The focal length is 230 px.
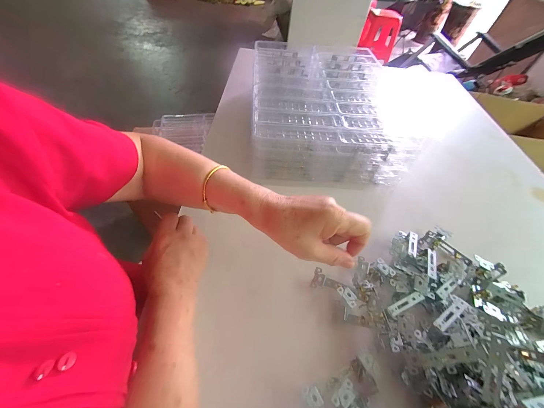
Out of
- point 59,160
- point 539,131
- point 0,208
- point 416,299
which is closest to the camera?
point 0,208

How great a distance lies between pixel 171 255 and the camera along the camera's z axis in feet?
1.07

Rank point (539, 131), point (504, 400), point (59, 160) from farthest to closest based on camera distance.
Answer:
point (539, 131), point (504, 400), point (59, 160)

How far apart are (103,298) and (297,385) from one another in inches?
9.88

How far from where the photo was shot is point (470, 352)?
0.27 metres

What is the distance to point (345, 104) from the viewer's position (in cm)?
54.2

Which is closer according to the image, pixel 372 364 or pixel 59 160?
pixel 59 160

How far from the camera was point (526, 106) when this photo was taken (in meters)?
1.86

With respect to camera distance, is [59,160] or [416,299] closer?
[59,160]

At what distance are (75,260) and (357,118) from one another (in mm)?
518

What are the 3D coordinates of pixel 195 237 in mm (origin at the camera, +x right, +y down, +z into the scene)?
(-120, 53, 366)

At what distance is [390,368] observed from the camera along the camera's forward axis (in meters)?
0.33

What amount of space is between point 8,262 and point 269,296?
295 mm

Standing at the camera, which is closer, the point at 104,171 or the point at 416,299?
the point at 104,171

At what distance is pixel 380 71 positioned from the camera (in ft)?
2.13

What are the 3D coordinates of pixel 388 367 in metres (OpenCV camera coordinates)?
(0.163, 0.229, 0.326)

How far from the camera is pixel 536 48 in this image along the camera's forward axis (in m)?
1.78

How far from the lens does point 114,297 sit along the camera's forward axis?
219 mm

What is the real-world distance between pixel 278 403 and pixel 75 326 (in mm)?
242

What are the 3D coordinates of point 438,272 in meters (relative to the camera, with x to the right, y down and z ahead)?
(0.279, 0.115, 0.392)

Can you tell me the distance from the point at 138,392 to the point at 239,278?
0.590 feet

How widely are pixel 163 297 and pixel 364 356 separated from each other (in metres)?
0.28

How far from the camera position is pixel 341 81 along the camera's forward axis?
0.60 meters
